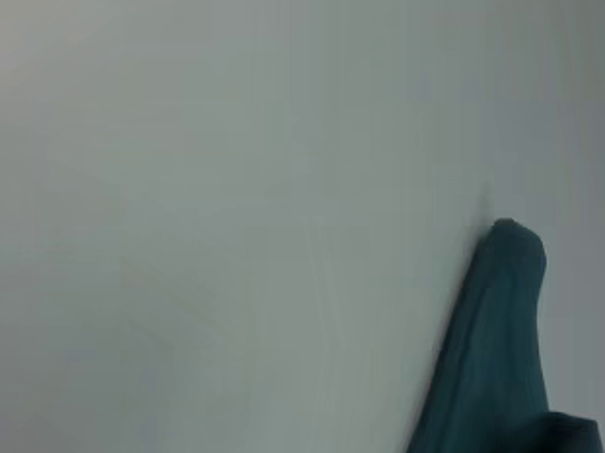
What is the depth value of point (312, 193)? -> about 23.5 centimeters
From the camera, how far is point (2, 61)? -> about 14.2 centimeters
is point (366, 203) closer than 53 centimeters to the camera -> yes
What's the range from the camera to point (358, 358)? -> about 25.3 centimeters
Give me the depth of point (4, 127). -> about 14.1 centimeters
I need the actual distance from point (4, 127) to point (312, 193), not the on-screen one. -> about 10.1 centimeters
